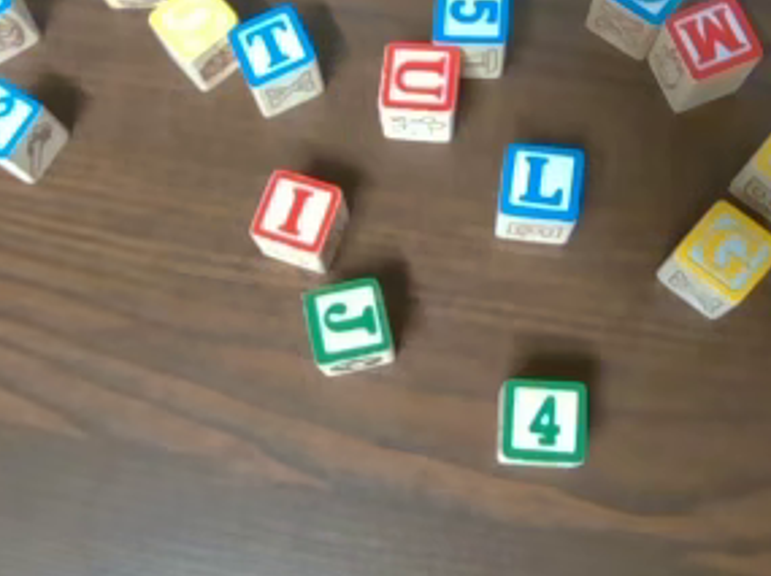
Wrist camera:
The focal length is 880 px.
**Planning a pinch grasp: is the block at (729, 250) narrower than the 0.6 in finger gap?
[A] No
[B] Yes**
[A] No

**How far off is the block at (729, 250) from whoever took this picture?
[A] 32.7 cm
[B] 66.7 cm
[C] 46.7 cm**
[A] 32.7 cm

